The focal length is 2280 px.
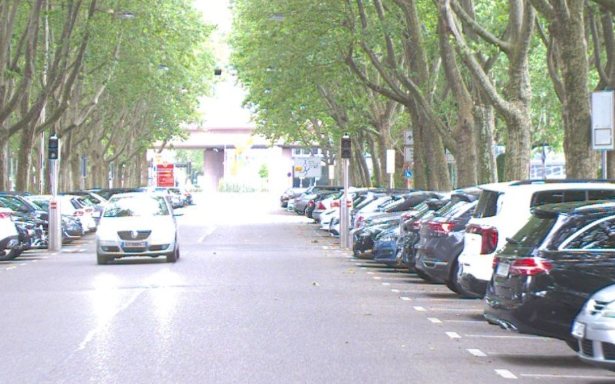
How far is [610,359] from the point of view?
17732mm

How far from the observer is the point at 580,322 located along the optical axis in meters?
19.6

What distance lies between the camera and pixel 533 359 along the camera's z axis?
815 inches

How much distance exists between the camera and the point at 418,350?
21.6 m

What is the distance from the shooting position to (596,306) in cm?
1965

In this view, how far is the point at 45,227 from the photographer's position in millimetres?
51748

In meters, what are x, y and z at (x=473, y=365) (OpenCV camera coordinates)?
(1.46, 1.52, 19.96)

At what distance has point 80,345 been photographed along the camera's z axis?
21.6 metres

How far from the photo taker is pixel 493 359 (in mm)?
20867

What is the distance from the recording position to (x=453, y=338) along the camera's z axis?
2337cm
